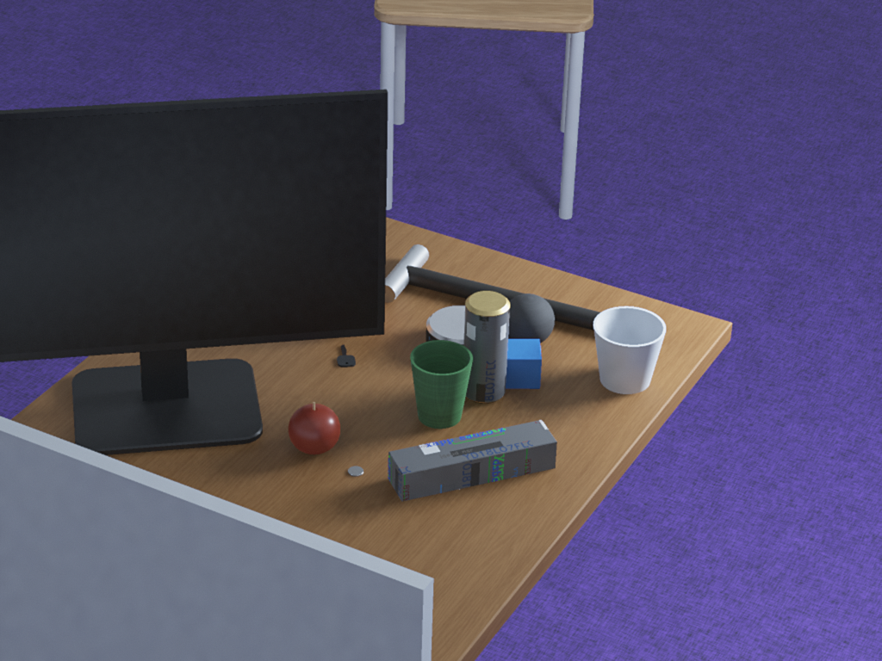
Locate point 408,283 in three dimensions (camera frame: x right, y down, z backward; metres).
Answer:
(-0.042, -0.061, -2.871)

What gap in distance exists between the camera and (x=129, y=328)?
255.7 cm

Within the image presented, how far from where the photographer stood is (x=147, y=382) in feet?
8.581

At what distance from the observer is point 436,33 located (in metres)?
5.327

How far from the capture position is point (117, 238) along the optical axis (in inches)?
97.95

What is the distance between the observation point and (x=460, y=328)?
2734 mm

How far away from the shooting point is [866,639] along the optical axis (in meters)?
3.531

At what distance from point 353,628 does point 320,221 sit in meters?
0.547

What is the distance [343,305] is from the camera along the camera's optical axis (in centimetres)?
259.0

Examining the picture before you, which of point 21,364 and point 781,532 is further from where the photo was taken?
point 21,364

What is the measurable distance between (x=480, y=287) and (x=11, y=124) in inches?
27.76

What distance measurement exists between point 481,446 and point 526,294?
29.2cm

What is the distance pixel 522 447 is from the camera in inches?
99.34

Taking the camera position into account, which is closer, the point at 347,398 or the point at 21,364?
the point at 347,398

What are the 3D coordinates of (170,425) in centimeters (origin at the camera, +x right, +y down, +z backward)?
(-32.0, 11.2, -259.0)

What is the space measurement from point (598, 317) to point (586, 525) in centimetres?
113.0

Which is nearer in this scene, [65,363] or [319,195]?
[319,195]
